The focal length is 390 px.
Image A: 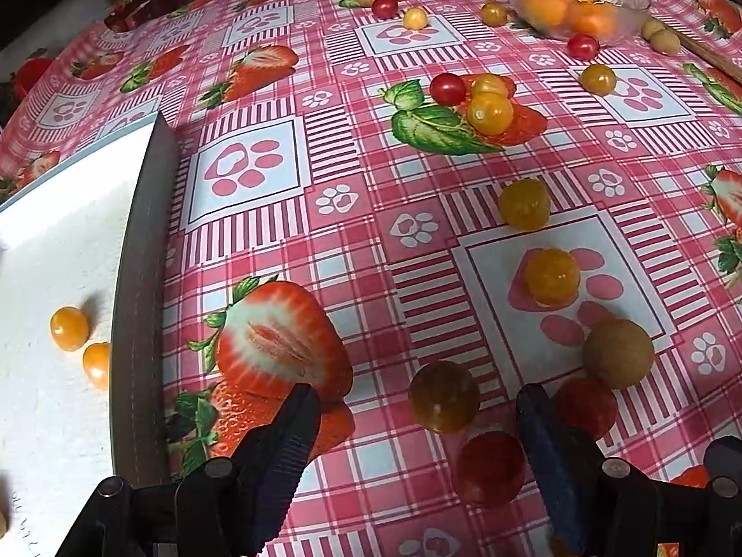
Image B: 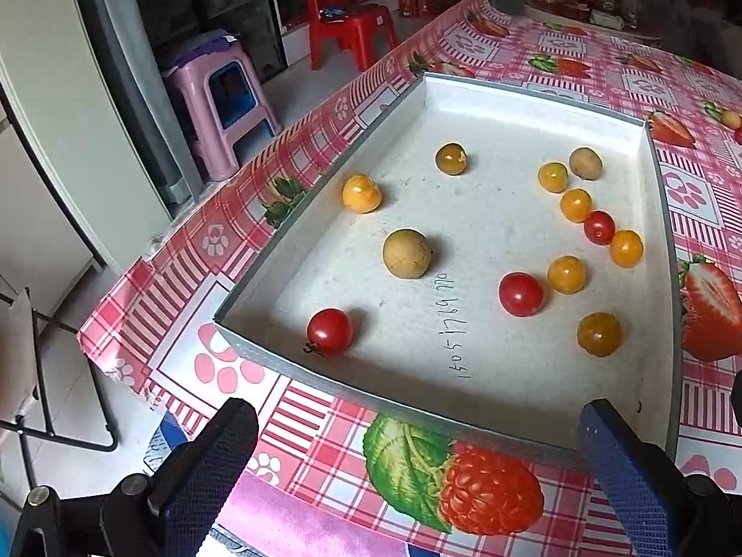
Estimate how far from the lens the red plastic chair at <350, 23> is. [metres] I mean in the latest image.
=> 1.612 m.
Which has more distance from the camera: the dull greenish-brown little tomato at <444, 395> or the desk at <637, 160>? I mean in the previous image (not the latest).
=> The desk is more distant.
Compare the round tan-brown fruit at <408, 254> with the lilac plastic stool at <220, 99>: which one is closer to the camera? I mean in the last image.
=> It looks like the round tan-brown fruit is nearer.
